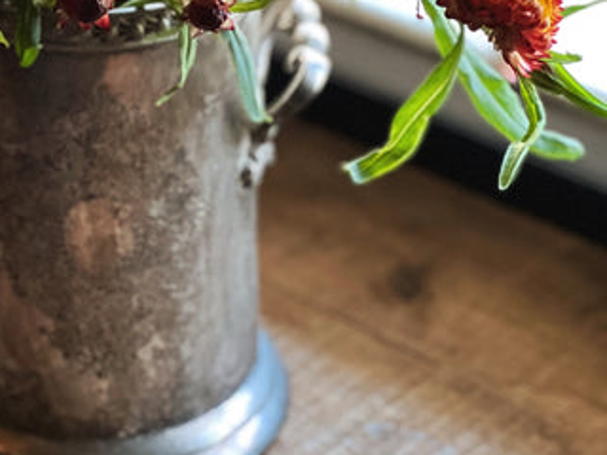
[request] What gripper opening do I need for the green leaf located at (410, 122), in meters?
[reply] 0.014
[request] If I'm looking through this camera, how far away is the green leaf located at (410, 122), in meters?
[reply] 1.010
[request] Estimate the physical length of the green leaf located at (410, 122) from the picture. Measure in meters.
[reply] 0.070
[request] Quick one: depth of the silver bucket located at (109, 264), in meters?
[reply] 1.049
